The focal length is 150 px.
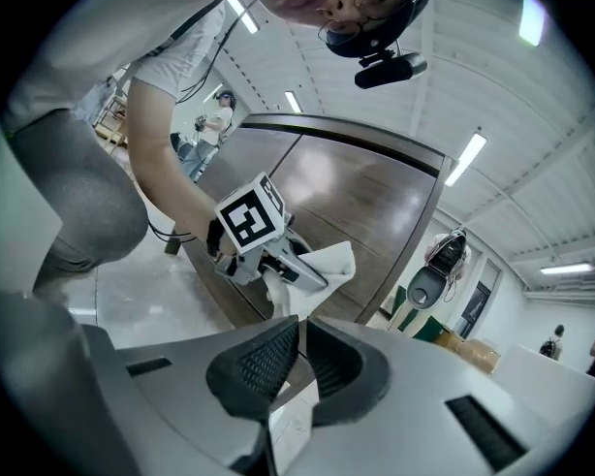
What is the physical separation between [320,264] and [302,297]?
0.209 ft

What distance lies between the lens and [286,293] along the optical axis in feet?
0.755

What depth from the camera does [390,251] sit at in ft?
0.824

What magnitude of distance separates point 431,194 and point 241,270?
40.1 centimetres

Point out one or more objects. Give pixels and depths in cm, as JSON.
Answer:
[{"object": "cabinet", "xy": [358, 211], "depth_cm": 29.5}]

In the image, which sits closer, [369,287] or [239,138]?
[369,287]

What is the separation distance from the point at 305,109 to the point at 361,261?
153.21 inches

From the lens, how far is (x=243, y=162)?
483 millimetres

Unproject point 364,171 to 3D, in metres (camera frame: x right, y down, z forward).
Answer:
(0.158, -0.159, 0.308)

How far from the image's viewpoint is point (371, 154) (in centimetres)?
31.0

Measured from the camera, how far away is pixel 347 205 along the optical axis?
307 millimetres

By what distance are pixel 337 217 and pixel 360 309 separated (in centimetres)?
19.5

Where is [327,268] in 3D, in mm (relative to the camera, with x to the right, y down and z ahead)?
(48, 49, 232)

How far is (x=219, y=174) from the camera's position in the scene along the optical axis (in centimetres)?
52.9

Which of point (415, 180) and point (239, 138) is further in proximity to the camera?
point (239, 138)

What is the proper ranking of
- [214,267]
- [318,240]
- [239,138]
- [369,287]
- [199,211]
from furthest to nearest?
[239,138] → [214,267] → [318,240] → [369,287] → [199,211]

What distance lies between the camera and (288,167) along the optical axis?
39.7 centimetres

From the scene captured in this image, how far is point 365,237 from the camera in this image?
27.7 centimetres
